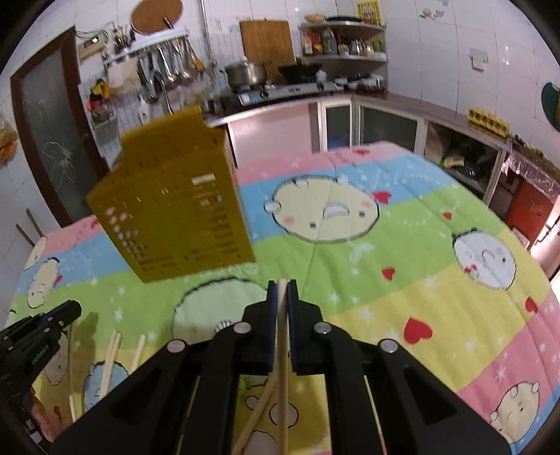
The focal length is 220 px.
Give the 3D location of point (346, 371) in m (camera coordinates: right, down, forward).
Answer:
(0.019, 0.041, 0.050)

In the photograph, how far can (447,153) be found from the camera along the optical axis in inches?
39.55

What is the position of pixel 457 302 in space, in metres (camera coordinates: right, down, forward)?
(0.168, 0.070, 0.145)

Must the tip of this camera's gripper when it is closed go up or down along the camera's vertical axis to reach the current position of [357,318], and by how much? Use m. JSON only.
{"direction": "down", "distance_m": 0.040}

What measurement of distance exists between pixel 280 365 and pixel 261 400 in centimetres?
6.5

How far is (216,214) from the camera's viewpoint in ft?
0.634

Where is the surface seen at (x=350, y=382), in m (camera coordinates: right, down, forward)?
(0.019, 0.042, 0.046)

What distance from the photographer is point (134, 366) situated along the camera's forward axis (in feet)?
0.467

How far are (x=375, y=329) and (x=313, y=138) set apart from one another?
4.542 feet

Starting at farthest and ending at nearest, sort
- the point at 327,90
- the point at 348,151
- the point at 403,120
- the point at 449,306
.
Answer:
the point at 327,90
the point at 403,120
the point at 348,151
the point at 449,306

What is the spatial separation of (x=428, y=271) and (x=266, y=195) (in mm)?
240

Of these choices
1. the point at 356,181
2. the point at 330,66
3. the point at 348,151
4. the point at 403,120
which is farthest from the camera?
the point at 330,66

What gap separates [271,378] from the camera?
139mm

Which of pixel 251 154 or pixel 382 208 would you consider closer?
pixel 382 208

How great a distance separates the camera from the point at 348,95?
4.067 feet

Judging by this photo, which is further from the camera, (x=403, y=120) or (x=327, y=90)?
(x=327, y=90)

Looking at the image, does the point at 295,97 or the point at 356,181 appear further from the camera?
the point at 295,97

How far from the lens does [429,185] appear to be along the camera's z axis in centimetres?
27.5

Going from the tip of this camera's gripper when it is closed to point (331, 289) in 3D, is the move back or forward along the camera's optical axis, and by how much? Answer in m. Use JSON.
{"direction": "forward", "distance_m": 0.063}

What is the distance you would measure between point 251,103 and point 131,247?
3.517 ft

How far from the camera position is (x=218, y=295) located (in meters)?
0.203

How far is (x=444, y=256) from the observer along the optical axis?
0.185 metres

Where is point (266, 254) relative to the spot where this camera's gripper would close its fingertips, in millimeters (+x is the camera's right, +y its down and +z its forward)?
(-17, -9, 109)

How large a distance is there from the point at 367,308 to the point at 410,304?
0.041m

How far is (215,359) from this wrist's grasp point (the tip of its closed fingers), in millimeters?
77

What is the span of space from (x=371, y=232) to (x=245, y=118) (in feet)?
3.351

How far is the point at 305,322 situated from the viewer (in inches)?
3.06
